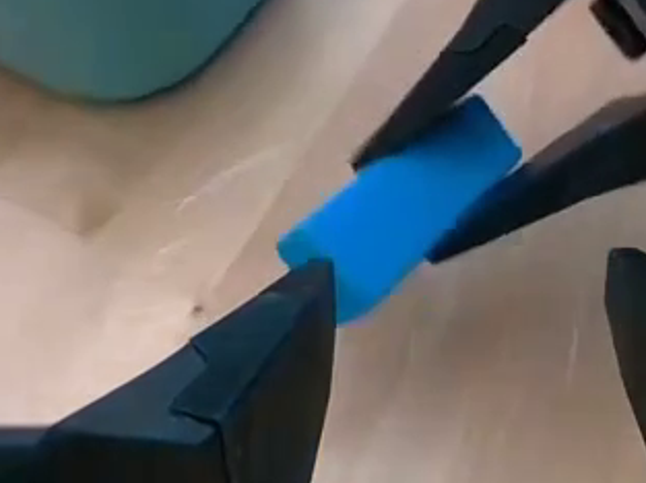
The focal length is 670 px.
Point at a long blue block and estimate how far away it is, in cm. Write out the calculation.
Position in the image: (393, 213)
Endpoints: (371, 166), (436, 243)
Size in the image = sqrt((436 - 371)**2 + (243 - 166)**2) = 101 px
True size ~ 2.3 cm
Depth = focal length * true size / size in the image = 670 * 2.3 / 101 = 15.3 cm
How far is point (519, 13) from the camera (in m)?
0.15
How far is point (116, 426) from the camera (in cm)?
5.6
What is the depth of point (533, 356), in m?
0.23
